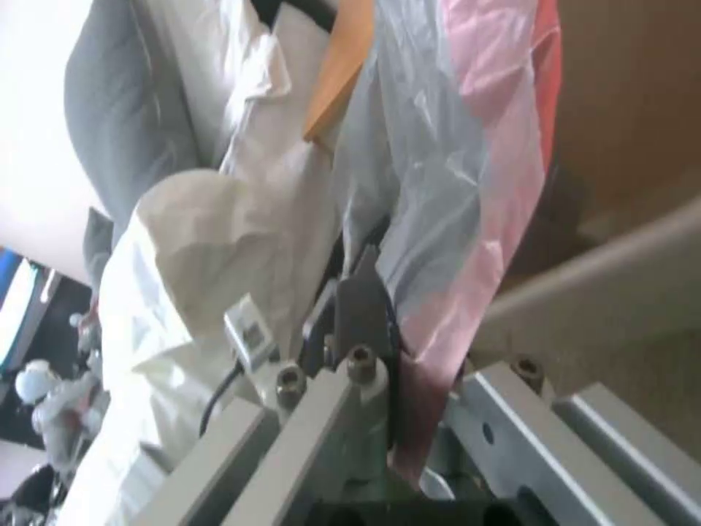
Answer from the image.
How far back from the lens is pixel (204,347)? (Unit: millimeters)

That's 356 mm.

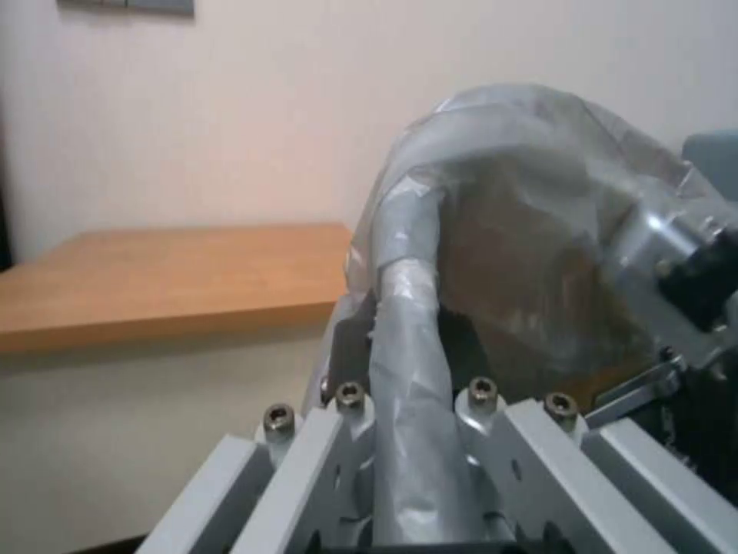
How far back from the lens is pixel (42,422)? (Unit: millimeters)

That's 350 mm.

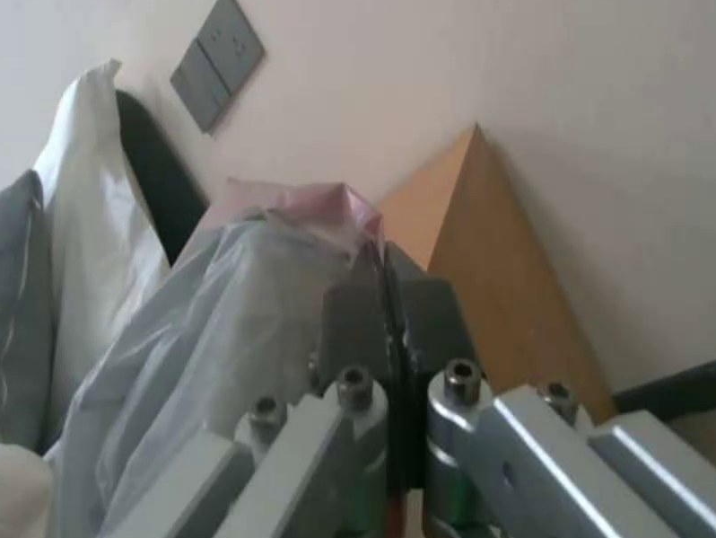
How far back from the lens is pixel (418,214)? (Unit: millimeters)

That's 487 mm.

